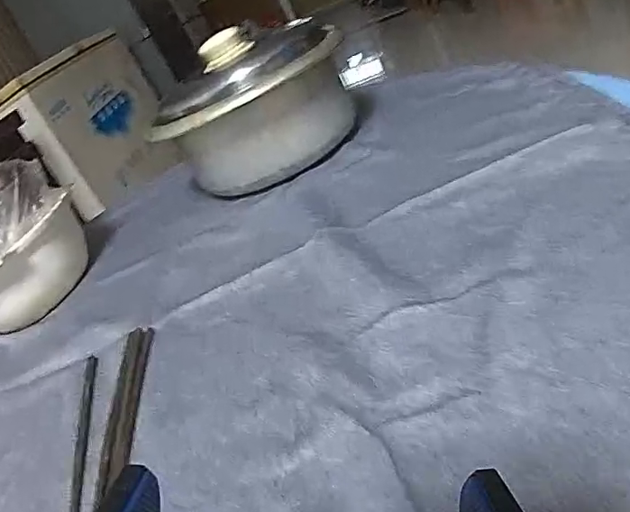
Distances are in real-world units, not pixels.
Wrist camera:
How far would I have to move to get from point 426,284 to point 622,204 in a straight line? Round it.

0.12 m

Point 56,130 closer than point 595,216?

No

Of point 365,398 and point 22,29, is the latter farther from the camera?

Yes

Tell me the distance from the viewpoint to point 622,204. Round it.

0.28 m

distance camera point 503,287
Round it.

0.27 m

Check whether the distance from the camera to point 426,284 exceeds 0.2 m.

Yes

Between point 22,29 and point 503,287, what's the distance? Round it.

3.19 m

